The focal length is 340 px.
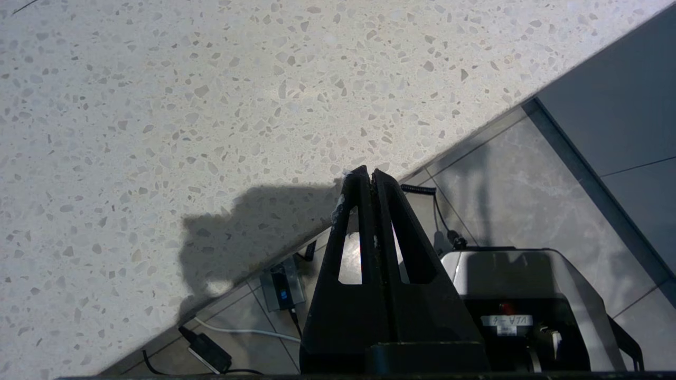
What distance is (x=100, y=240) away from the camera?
133 mm

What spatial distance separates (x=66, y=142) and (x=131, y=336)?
83mm

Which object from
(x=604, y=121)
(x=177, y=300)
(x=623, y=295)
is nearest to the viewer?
(x=177, y=300)

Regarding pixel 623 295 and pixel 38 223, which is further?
pixel 623 295

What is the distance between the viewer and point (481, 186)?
1012 millimetres

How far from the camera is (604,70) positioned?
0.739 meters

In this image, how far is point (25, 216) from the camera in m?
0.133

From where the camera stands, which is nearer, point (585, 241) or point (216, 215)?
point (216, 215)

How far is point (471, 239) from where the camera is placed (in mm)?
986

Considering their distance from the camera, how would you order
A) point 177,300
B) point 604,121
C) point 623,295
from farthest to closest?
point 623,295, point 604,121, point 177,300

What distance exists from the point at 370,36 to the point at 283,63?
4.0 cm

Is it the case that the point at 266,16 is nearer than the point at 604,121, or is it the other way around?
the point at 266,16

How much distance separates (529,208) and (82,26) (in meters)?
1.094

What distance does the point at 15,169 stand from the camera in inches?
5.31

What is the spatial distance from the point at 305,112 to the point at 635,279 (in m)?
1.222

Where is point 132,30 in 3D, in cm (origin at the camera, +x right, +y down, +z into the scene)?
(-9.1, -7.0, 14.4)

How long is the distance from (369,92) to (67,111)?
0.416ft

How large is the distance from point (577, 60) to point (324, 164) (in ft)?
0.400

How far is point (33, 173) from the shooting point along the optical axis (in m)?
0.135

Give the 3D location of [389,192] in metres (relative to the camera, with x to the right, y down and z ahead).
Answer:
(0.016, 0.000, 0.118)

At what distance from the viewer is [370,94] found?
144mm

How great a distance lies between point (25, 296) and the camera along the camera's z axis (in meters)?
0.129

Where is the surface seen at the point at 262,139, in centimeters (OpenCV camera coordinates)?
(-3.3, -2.3, 14.0)
